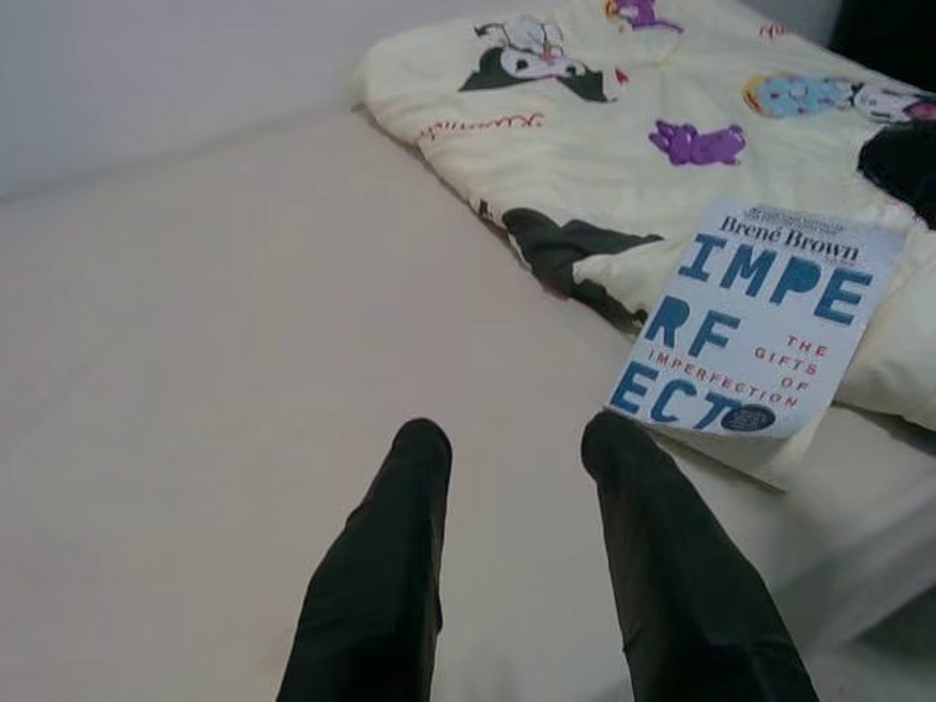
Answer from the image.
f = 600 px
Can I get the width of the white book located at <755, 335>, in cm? about 14.4 cm
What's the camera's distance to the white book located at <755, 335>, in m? about 0.449 m
